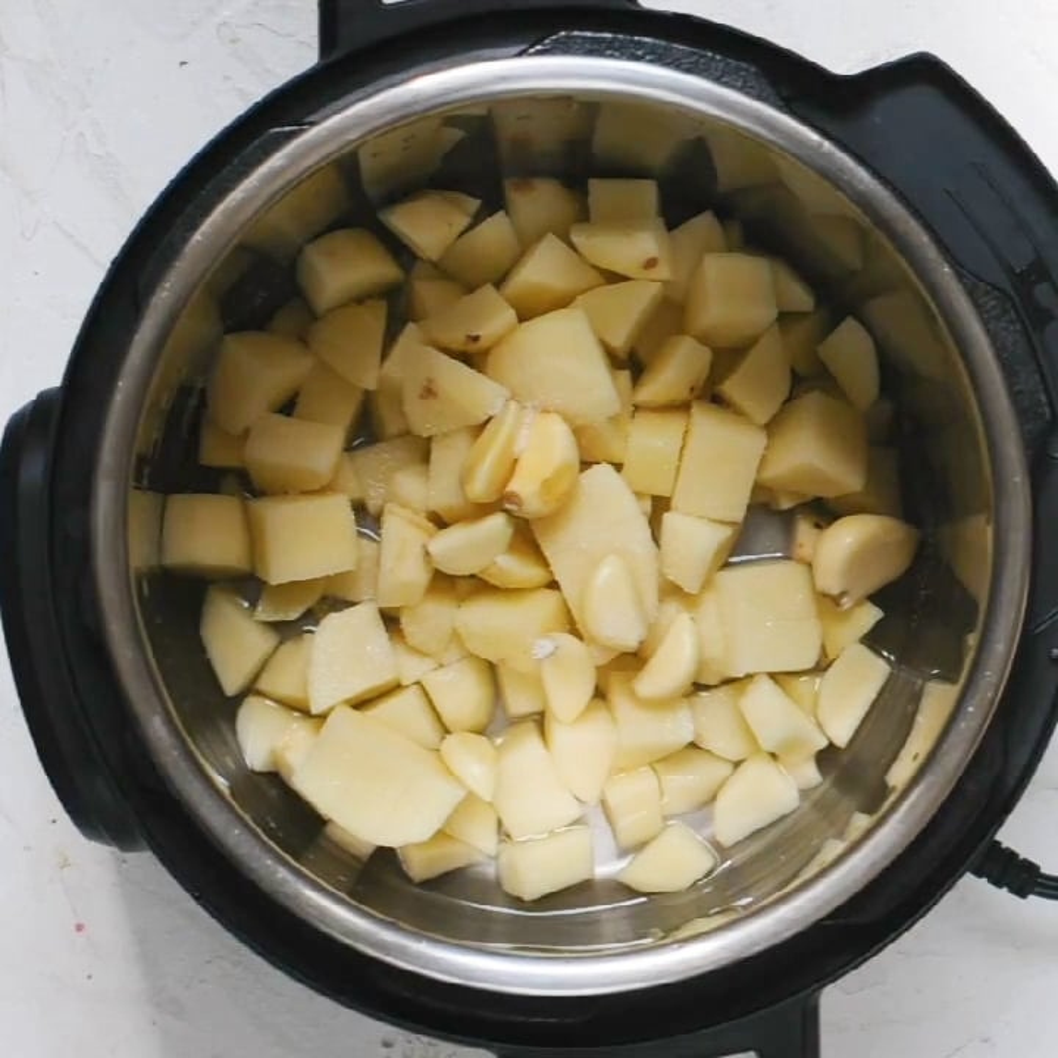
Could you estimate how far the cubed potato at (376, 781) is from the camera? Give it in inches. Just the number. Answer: 25.8
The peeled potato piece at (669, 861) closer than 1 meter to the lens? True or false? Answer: true
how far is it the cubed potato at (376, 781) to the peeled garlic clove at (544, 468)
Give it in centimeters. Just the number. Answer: 9.9
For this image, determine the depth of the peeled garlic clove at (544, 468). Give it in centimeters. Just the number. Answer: 65.8
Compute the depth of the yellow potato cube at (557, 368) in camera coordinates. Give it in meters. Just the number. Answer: 0.664
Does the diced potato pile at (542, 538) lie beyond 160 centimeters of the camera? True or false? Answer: false
